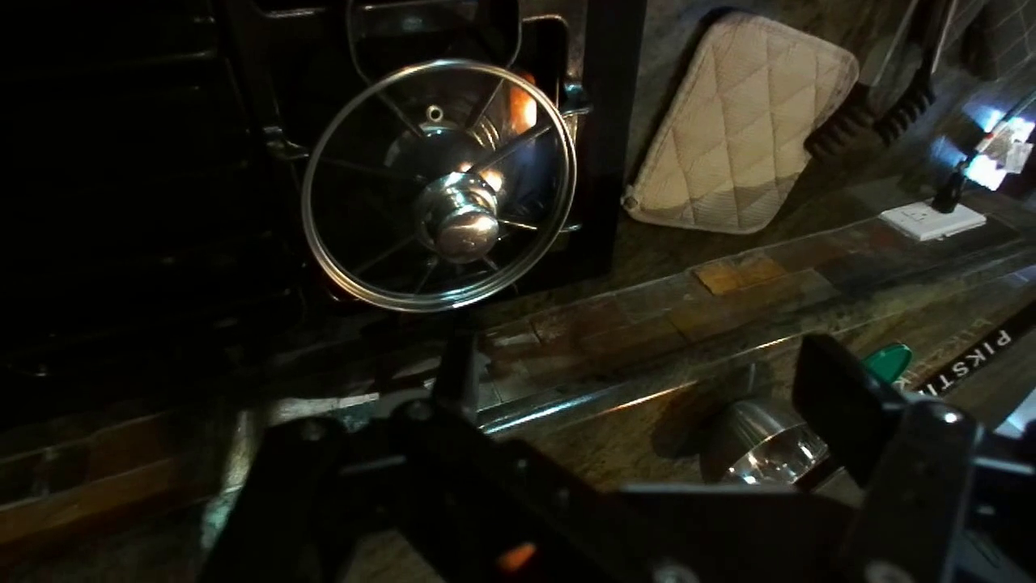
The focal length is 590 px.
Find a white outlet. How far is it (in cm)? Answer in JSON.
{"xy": [919, 221], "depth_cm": 74.1}
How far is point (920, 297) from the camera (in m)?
0.650
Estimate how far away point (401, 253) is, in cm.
46.4
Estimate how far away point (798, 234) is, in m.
0.707
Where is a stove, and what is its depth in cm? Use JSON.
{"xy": [289, 203], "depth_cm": 40.4}
